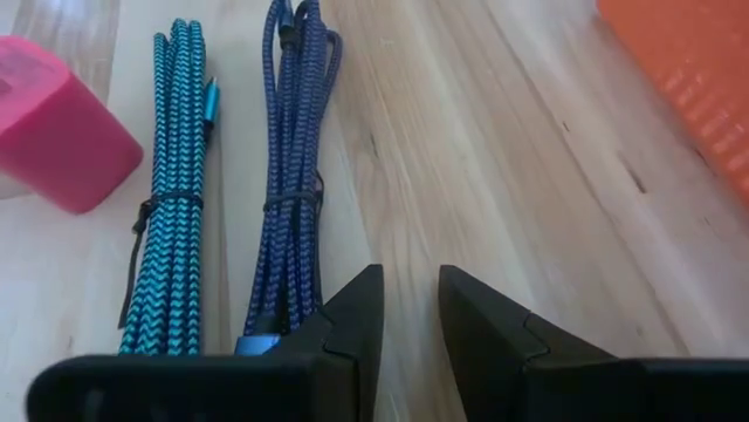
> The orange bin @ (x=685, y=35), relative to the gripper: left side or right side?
right
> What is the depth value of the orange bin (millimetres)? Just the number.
123
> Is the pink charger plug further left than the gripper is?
Yes.
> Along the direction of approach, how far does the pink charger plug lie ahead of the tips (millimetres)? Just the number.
13
